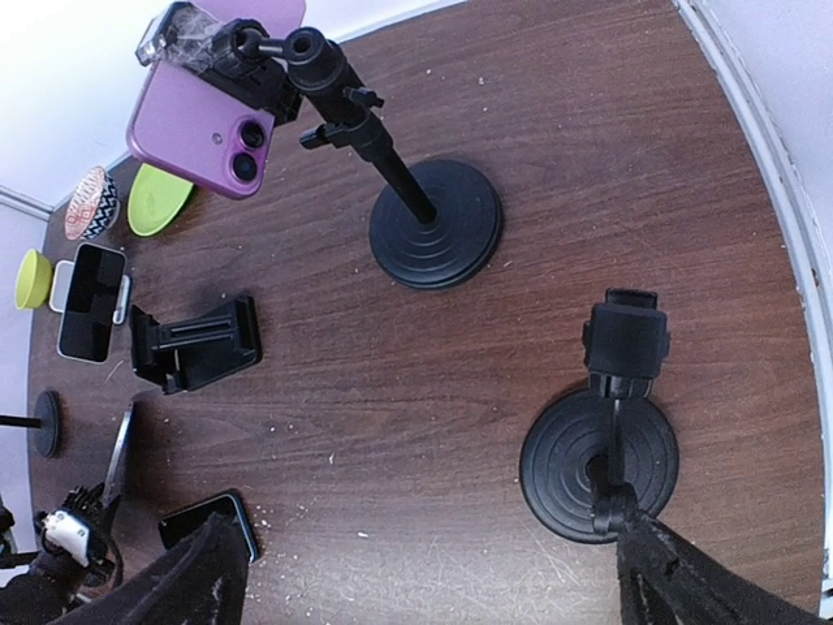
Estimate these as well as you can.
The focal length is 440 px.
How far do the arm's fingertips sit from the pink phone?
[a] 49.9 cm
[b] 18.0 cm
[c] 30.0 cm
[b]
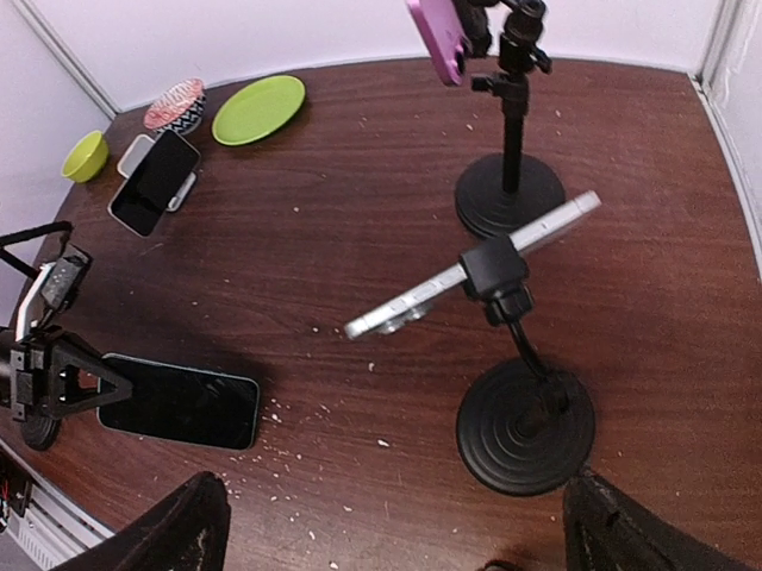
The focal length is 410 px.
How far do the arm's fingertips sit from the thin black phone at (179, 403)?
[a] 28.8 cm
[b] 58.4 cm
[c] 118.5 cm
[a]
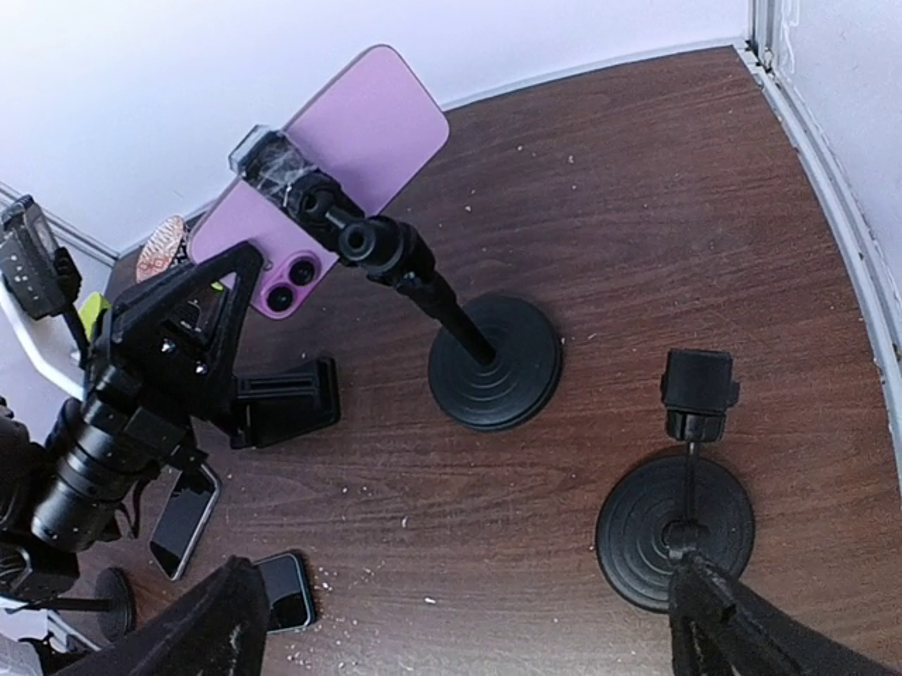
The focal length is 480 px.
How far do the arm's fingertips sit from the purple phone?
[a] 44.7 cm
[b] 21.3 cm
[b]
